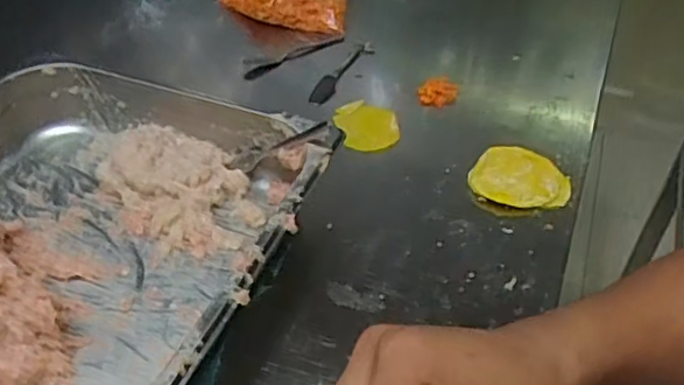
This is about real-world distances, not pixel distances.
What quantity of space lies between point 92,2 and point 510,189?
652 millimetres

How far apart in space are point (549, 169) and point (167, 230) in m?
0.35

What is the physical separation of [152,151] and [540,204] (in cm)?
34.0

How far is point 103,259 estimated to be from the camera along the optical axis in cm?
49.4

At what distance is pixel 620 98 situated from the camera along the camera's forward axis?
7.070 ft

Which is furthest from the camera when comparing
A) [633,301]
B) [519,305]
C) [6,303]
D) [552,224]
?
[552,224]

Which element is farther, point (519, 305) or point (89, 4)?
point (89, 4)

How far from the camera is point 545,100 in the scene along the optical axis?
213.5 centimetres

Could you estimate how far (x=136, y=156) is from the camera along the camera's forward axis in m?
0.54

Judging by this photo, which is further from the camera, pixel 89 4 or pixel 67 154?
pixel 89 4

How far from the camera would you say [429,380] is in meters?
0.26

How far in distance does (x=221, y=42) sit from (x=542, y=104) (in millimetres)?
1508

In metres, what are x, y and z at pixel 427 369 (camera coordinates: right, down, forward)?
(0.033, 0.070, 0.257)

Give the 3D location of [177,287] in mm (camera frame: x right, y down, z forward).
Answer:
(-124, 72, 479)

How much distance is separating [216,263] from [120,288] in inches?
2.92

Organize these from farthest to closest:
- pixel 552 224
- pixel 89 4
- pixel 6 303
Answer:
pixel 89 4
pixel 552 224
pixel 6 303

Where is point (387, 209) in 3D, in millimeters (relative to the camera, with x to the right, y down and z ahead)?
(39, 15, 562)

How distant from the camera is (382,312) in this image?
484 millimetres

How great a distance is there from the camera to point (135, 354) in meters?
0.43

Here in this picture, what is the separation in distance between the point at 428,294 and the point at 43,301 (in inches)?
10.80

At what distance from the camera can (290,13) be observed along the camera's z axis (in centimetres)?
79.7

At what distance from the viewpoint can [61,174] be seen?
570 millimetres

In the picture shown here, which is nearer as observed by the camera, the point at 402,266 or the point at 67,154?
the point at 402,266
